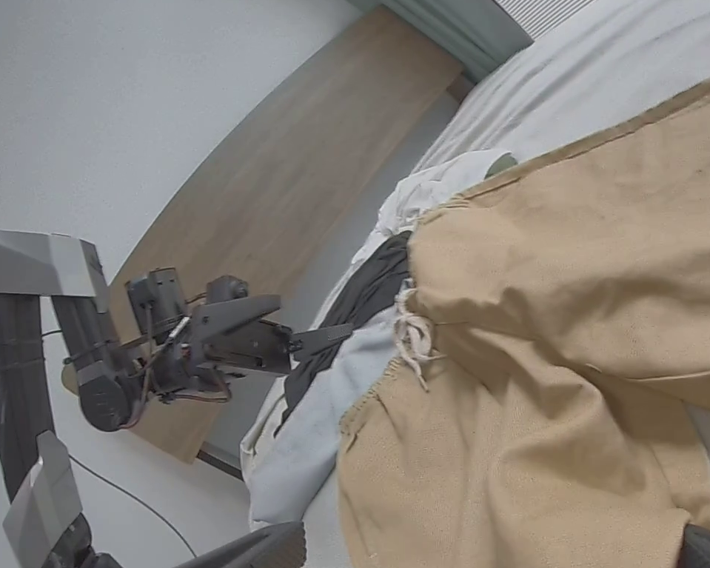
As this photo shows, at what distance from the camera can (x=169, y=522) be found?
3.137ft

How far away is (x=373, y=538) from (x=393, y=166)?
45.10 inches

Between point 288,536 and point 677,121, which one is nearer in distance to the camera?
point 288,536

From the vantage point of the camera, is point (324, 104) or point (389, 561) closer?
point (389, 561)

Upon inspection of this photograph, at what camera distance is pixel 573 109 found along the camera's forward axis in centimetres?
40.3

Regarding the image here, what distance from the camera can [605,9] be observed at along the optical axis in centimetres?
61.7

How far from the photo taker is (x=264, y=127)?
110.0 centimetres

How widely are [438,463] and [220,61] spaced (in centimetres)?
130.8

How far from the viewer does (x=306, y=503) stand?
39.0 cm

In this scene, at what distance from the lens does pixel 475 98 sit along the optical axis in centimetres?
109.2

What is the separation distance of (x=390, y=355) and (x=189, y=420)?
70.7cm

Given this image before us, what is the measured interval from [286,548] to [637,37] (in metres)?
0.606

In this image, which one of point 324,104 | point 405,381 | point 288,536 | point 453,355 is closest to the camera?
point 288,536

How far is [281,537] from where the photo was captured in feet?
0.264

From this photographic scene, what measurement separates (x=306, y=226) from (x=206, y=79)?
564 mm

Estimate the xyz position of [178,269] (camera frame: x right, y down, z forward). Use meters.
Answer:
(-0.446, -0.043, 0.987)

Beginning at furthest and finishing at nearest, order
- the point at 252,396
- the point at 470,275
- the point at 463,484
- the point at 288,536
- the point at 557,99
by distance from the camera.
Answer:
the point at 252,396 → the point at 557,99 → the point at 470,275 → the point at 463,484 → the point at 288,536

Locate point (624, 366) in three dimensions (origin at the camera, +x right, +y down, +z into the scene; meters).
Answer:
(0.099, 0.030, 0.117)

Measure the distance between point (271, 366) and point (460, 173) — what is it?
14.08 inches

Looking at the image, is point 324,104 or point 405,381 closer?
point 405,381

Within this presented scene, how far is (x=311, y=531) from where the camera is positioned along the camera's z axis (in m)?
0.353

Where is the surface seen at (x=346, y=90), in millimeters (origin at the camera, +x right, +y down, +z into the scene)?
(-50, -596, 1175)

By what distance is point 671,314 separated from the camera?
0.357 feet
